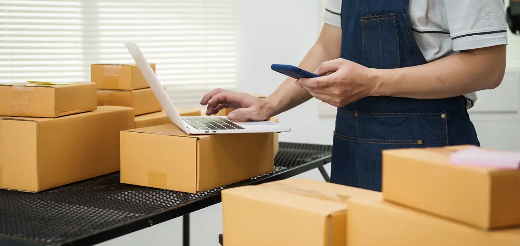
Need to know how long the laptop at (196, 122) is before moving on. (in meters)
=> Approximately 0.37 meters.
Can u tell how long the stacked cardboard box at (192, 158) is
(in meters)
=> Approximately 0.30 meters.
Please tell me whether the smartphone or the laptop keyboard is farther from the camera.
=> The laptop keyboard.
